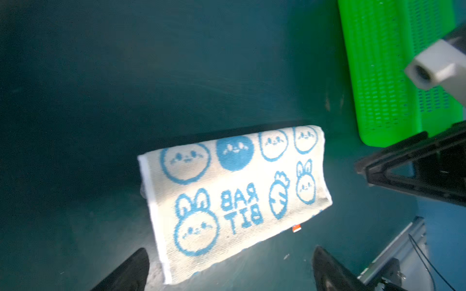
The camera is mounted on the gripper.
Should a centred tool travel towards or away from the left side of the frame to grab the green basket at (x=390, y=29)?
Away from.
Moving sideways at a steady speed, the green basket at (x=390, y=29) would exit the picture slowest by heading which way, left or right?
Left.
